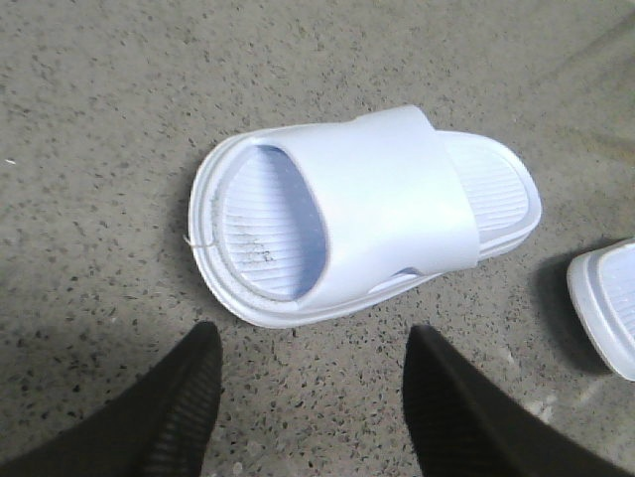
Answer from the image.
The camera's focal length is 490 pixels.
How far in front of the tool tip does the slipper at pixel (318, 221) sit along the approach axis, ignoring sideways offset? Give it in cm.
About 9.9 centimeters.
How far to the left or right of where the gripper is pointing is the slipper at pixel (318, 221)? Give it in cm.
Right: 0.2 centimeters.
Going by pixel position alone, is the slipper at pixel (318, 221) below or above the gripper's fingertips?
Above.
